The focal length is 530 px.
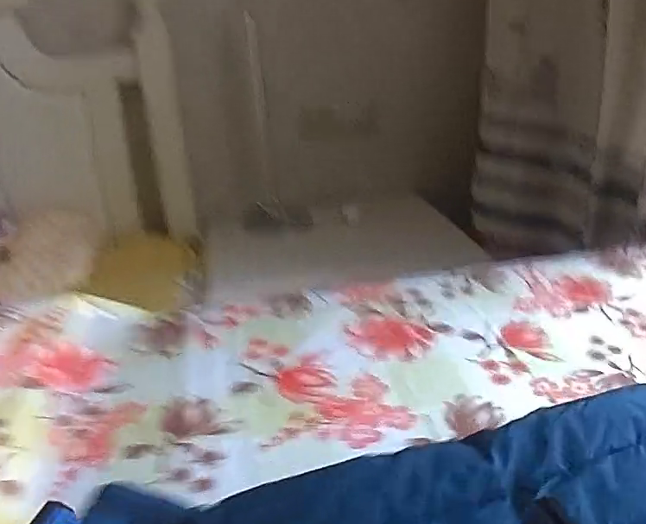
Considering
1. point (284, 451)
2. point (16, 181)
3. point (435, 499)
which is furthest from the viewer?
point (16, 181)

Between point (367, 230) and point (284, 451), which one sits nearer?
point (284, 451)

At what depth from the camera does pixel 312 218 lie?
115.4cm

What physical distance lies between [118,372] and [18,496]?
16.0 cm

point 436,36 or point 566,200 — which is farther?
point 436,36

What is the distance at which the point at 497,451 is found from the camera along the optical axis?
0.816 ft

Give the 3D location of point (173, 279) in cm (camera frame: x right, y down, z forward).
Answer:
(-27.6, 2.7, 96.2)

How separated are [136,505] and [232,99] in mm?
1004

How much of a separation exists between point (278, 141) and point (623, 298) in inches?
33.16

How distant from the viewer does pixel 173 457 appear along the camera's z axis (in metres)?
0.344

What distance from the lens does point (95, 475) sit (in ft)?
1.080

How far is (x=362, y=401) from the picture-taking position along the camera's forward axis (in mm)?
389

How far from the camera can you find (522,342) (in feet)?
1.467

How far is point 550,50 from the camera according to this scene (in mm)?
886

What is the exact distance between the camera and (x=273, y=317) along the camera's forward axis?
51.0 cm

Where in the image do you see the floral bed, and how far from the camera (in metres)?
(217, 375), 0.429 metres

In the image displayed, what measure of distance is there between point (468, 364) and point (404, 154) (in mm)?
902

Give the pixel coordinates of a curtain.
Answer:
(589,46)

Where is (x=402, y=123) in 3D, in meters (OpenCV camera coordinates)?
(0.187, -0.332, 1.224)
